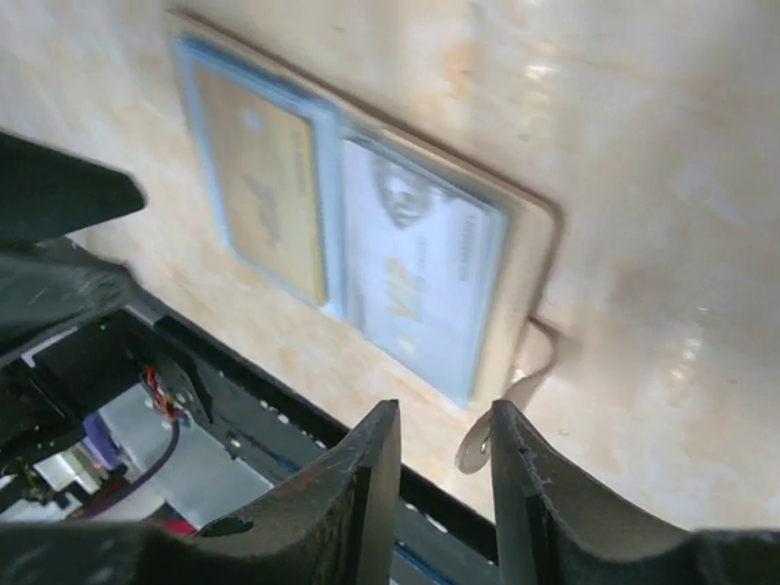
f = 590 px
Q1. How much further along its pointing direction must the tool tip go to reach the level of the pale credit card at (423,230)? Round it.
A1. 2 inches ahead.

